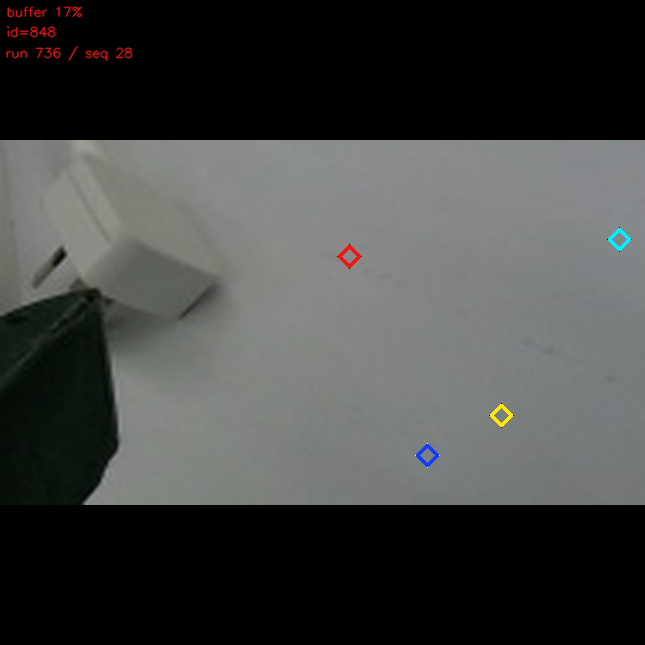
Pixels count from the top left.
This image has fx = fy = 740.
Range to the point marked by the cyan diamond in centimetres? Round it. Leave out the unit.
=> 19
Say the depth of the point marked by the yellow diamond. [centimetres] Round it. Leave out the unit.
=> 16
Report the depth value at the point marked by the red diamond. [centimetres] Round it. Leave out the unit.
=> 20
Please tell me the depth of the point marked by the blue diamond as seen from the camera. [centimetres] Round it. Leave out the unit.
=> 16
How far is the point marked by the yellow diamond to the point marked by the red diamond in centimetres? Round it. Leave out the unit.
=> 6
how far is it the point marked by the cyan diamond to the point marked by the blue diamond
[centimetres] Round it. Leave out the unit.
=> 8
